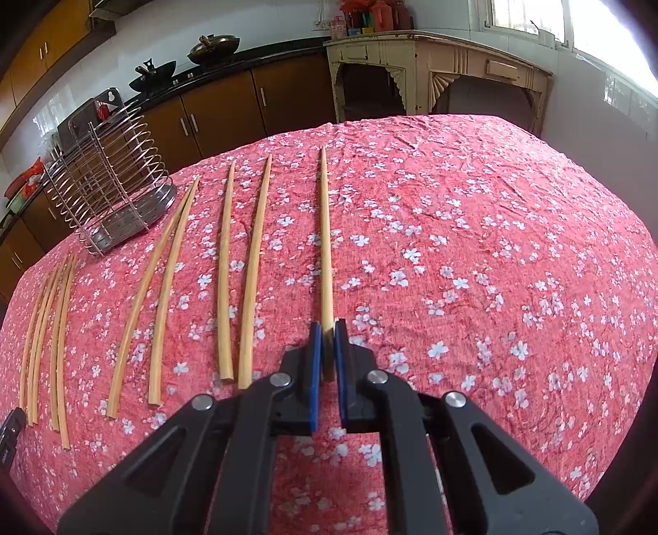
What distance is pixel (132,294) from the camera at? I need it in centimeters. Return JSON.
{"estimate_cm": 16}

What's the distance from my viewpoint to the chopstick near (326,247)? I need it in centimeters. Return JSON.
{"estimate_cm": 16}

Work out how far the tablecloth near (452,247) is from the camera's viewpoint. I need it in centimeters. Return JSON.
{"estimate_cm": 16}

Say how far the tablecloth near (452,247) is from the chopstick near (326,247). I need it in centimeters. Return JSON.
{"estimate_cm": 9}

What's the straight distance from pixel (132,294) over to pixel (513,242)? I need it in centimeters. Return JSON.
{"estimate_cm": 30}

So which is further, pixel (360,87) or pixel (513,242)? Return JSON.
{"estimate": "pixel (360,87)"}

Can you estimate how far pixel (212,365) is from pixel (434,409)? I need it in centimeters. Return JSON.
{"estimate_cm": 11}

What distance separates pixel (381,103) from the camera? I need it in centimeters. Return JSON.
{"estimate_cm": 98}

